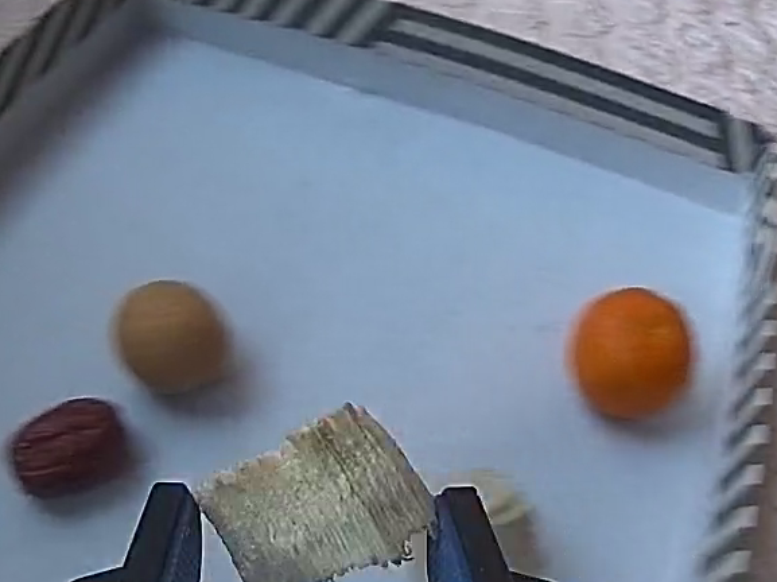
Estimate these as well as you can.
- viewer distance to the tan round fruit near x=167, y=332: 7.3 inches.
- the tan round fruit near x=167, y=332 width (real): 1.0 inches.
